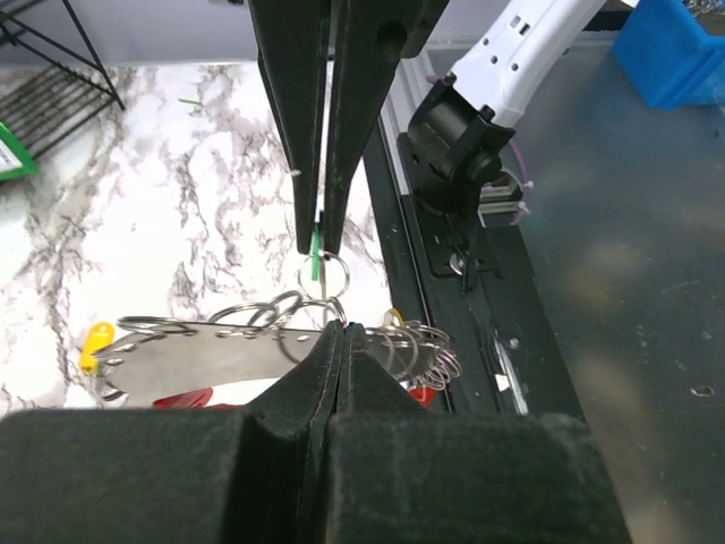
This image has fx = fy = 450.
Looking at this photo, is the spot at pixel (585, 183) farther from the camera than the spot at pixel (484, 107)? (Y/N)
Y
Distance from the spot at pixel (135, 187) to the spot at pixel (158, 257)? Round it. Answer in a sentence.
I'd say 0.10 m.
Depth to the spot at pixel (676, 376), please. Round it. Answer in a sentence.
The camera is 0.45 m from the spot at pixel (676, 376).
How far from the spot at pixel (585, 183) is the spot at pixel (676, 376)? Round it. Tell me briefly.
roughly 0.25 m
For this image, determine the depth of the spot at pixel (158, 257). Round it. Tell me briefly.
Roughly 0.45 m.
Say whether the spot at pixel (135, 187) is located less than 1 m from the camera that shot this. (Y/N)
Y
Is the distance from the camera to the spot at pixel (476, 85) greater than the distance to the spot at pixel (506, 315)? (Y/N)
N
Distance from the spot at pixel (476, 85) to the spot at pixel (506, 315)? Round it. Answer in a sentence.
I get 0.23 m.
